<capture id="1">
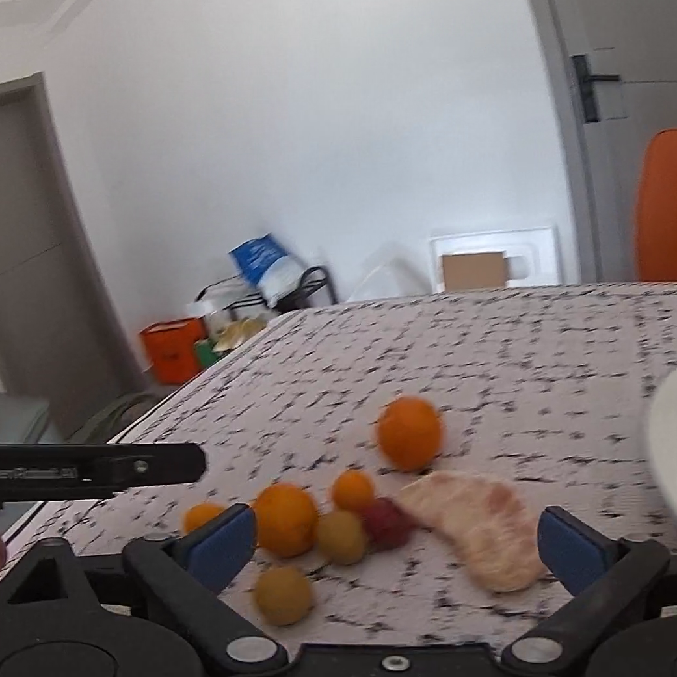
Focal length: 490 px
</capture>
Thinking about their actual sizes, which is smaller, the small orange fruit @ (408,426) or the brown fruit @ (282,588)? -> the brown fruit
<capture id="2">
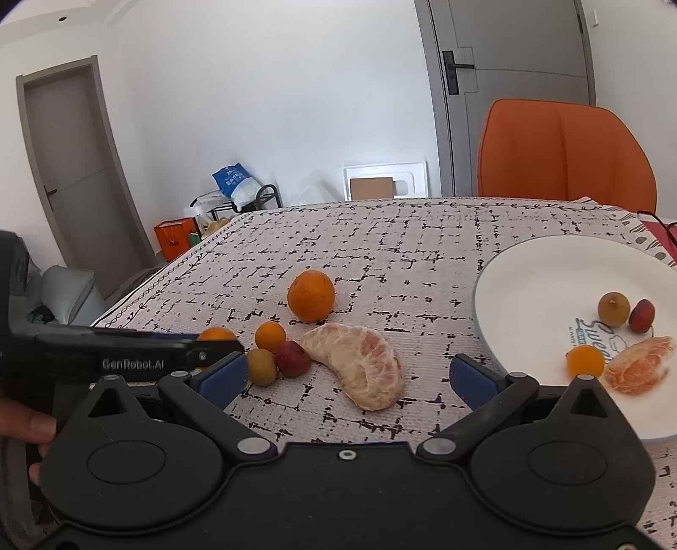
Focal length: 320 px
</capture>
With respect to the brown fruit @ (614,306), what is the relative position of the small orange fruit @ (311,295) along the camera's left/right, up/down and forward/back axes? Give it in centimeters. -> 22.0 cm left, 0.7 cm up, 8.2 cm forward
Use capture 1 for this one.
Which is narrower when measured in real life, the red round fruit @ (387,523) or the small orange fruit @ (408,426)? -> the red round fruit
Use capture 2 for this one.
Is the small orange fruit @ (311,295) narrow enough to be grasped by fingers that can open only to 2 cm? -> no
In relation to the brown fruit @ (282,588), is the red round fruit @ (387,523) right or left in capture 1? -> right
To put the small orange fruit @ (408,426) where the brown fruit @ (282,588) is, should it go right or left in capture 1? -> left
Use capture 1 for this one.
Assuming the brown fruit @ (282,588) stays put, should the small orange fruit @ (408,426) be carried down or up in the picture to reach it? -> down
